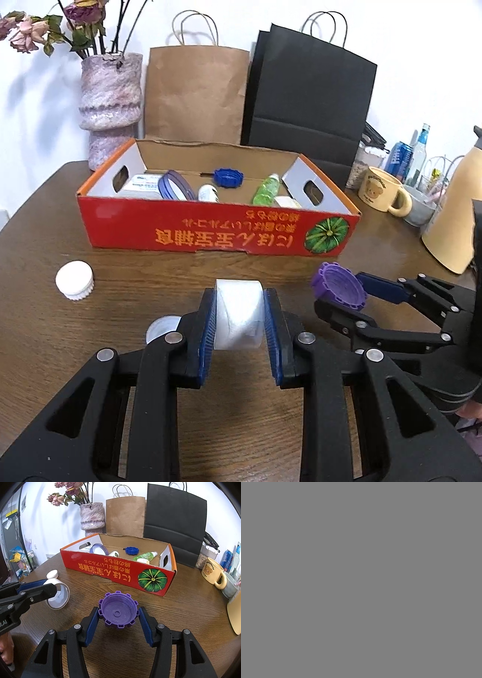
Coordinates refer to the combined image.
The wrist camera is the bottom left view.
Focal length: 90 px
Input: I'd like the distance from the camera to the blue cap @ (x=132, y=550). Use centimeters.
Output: From the viewpoint of this photo, the blue cap @ (x=132, y=550) is 33.0 cm away.
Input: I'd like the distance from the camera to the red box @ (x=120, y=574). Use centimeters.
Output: From the viewpoint of this photo, the red box @ (x=120, y=574) is 19.9 cm away.
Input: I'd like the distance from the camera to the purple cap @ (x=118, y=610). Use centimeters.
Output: From the viewpoint of this photo, the purple cap @ (x=118, y=610) is 11.7 cm away.
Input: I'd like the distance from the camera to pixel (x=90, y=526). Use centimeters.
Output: From the viewpoint of this photo, pixel (x=90, y=526) is 36.8 cm away.
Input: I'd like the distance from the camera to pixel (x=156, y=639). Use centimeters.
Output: From the viewpoint of this photo, pixel (x=156, y=639) is 6.3 cm away.
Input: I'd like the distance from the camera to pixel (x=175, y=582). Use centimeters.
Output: From the viewpoint of this photo, pixel (x=175, y=582) is 22.9 cm away.
